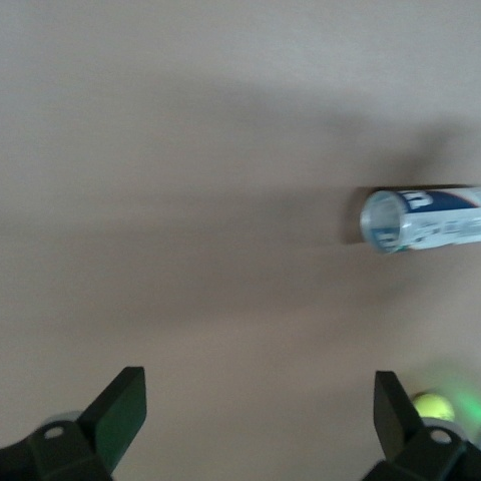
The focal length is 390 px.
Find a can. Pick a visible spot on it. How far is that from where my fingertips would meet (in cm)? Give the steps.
Where the fingertips would meet: at (260, 391), depth ≈ 16.4 cm
Can: at (398, 219), depth ≈ 45.5 cm
Ahead = object depth - fingertip depth = 45.5 - 16.4 = 29.1 cm
Right of the fingertips ≈ 14.4 cm
Down from the fingertips ≈ -9.1 cm
Total distance = sqrt(ahead^2 + right^2 + down^2) = sqrt(29.1^2 + 14.4^2 + (-9.1)^2) = 33.7 cm
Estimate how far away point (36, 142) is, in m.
0.32
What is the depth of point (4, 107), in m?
0.30
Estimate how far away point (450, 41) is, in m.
0.45
